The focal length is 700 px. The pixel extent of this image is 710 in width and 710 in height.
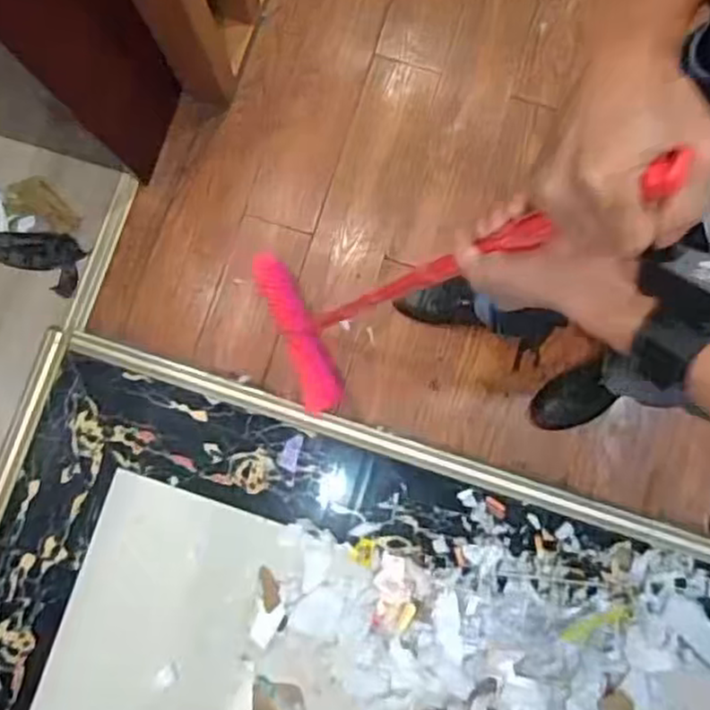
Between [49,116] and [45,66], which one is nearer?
[45,66]

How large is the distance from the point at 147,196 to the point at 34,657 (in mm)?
878

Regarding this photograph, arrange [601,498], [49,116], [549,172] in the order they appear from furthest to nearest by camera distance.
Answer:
[601,498] > [49,116] > [549,172]

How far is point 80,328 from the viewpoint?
4.418ft

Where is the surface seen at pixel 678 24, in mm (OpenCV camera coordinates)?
(160, -164, 334)

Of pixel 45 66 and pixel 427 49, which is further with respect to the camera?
pixel 427 49

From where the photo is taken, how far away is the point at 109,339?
1351 millimetres

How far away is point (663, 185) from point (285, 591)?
1150mm

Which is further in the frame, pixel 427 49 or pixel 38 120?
pixel 427 49

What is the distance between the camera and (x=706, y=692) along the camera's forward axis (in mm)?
1350

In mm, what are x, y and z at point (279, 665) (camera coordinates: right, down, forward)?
(-139, 541, 1331)

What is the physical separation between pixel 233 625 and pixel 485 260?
1.04m

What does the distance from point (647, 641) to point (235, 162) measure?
3.791 feet

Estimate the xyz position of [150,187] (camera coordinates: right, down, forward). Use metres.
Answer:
(-0.406, -0.333, 1.330)

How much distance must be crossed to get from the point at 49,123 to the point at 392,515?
0.99 meters

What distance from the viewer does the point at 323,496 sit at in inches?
53.93

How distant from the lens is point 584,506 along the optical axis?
137.4 centimetres

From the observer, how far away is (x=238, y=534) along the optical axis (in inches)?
53.01

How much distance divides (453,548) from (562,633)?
22.9 cm

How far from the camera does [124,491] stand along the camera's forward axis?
1.35 meters

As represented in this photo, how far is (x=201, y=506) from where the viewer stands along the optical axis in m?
1.35

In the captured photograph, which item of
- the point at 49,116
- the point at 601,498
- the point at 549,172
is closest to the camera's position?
the point at 549,172

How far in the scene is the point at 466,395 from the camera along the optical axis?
138.1cm
